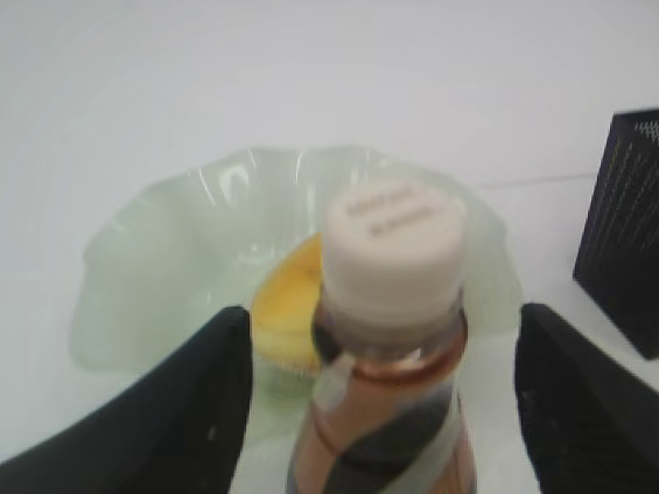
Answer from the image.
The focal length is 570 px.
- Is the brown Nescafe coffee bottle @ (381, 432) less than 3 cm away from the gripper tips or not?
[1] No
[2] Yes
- [2]
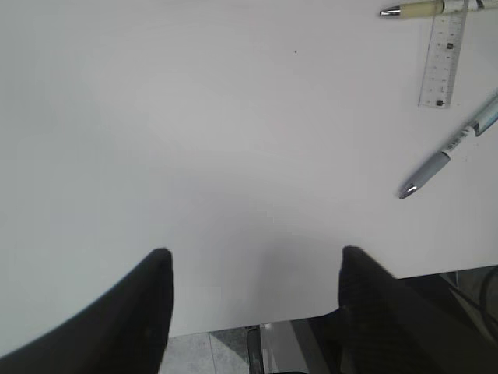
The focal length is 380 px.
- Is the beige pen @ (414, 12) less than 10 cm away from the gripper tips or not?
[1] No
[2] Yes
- [1]
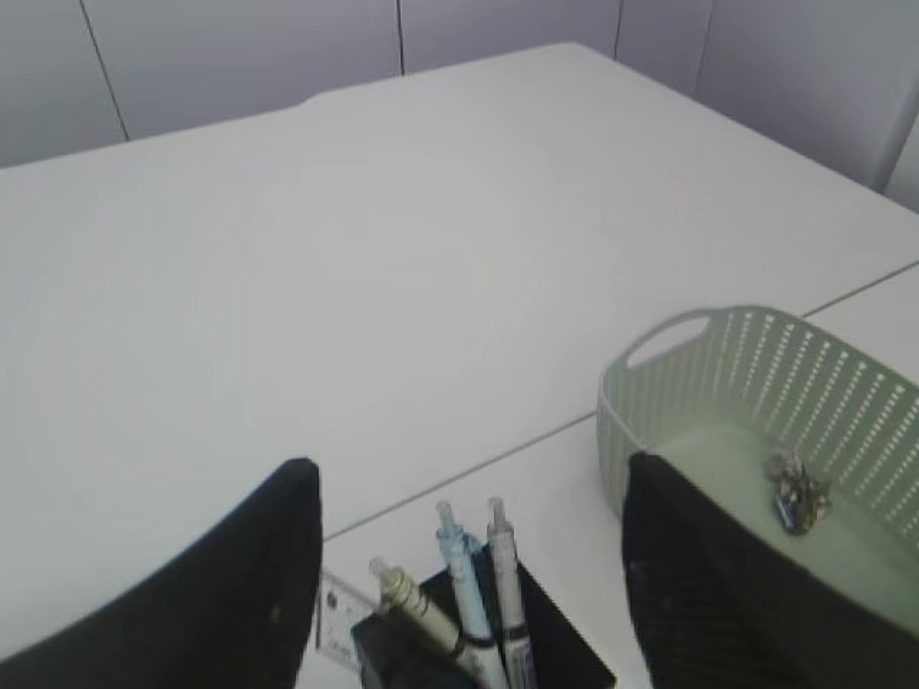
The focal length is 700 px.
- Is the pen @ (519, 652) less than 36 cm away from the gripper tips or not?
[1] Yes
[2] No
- [1]
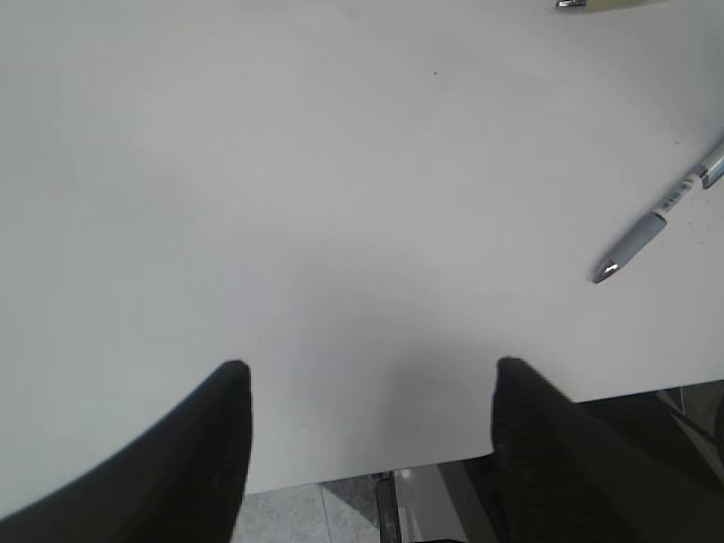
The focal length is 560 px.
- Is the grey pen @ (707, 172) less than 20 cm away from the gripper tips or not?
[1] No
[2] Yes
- [1]
